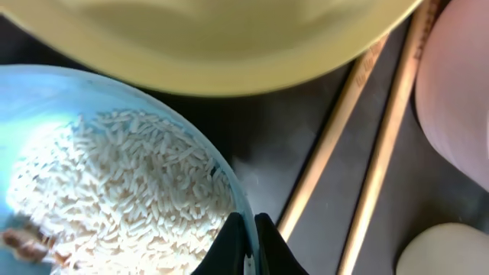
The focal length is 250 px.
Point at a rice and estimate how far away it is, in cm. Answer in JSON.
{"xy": [119, 188], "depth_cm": 10.1}
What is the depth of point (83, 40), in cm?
8.2
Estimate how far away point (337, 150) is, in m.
0.124
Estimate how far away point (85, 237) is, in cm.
10.3
